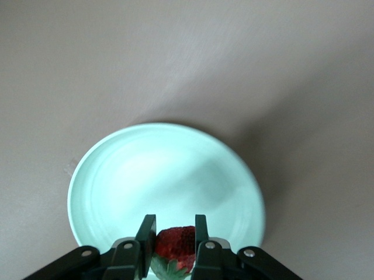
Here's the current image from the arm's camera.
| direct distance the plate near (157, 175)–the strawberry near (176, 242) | 9.5 centimetres |
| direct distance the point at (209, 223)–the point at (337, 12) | 22.5 centimetres |
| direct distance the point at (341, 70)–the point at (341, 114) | 3.9 centimetres |
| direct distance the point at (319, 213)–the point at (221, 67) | 17.8 centimetres |
